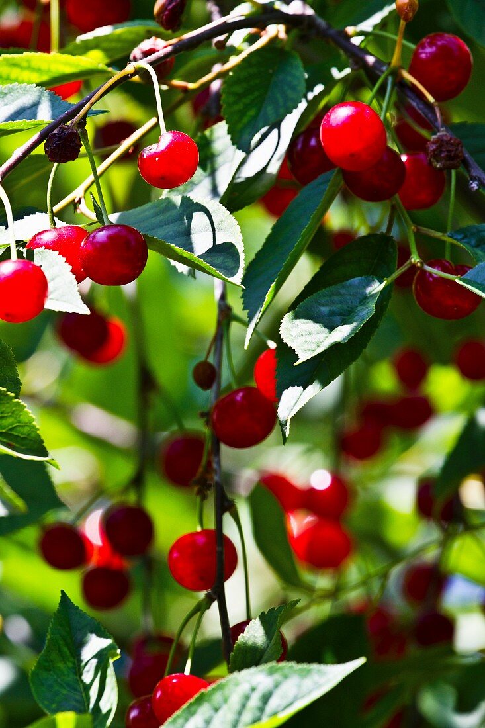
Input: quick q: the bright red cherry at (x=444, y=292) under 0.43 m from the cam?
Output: Yes
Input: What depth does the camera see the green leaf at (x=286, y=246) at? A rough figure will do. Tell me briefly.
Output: That's 0.31 m.
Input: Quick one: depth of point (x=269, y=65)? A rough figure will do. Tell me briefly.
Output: Point (x=269, y=65) sits about 0.34 m away.
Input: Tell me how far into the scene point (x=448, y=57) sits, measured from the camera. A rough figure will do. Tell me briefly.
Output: It's 0.34 m away.
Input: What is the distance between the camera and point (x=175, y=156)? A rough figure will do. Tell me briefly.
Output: Approximately 0.29 m.
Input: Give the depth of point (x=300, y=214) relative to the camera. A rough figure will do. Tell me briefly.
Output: 0.32 m.
